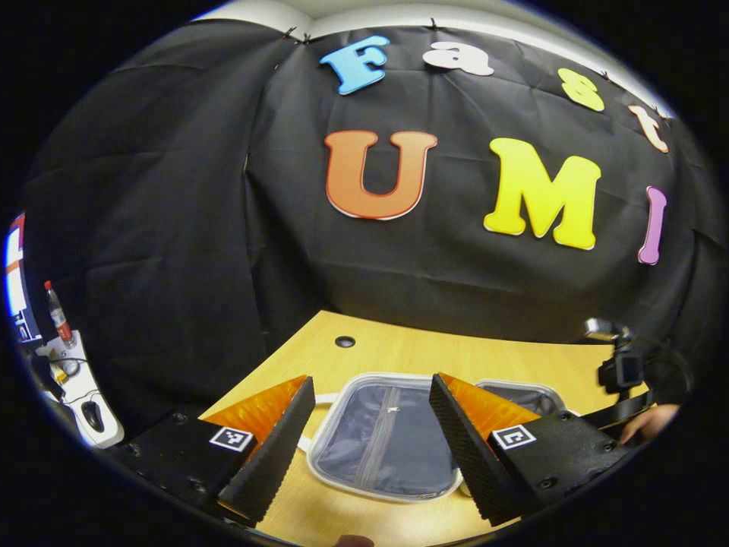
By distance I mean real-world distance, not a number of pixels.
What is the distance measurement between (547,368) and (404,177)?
69.2 cm

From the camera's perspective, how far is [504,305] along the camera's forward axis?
570 mm

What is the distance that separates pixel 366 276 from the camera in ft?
2.17

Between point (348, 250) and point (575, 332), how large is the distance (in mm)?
768

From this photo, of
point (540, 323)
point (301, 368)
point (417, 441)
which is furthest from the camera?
point (540, 323)

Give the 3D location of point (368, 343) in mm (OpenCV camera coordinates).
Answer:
(9, 195, 567)

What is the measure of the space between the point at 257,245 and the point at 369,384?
0.57 metres

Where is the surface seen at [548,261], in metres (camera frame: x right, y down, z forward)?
(0.479, -0.037, 0.494)

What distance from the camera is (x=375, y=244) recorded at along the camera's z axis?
63.3 cm

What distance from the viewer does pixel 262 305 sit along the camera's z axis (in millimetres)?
753

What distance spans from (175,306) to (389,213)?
65.5 centimetres

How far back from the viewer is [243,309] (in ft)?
2.26

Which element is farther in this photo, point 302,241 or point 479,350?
point 302,241

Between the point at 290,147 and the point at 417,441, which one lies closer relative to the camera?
the point at 417,441

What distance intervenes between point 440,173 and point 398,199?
135 millimetres

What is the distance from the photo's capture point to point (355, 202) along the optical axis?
24.45 inches

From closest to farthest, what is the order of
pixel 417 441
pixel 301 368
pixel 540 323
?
pixel 417 441, pixel 301 368, pixel 540 323

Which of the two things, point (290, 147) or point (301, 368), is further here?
point (290, 147)

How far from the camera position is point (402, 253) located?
0.62 metres

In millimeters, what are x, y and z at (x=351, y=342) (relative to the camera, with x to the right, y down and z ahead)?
(-34, 190, 566)

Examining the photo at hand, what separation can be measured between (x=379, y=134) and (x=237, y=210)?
0.47 metres

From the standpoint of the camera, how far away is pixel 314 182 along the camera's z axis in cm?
63.4

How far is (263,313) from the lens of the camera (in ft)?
2.49
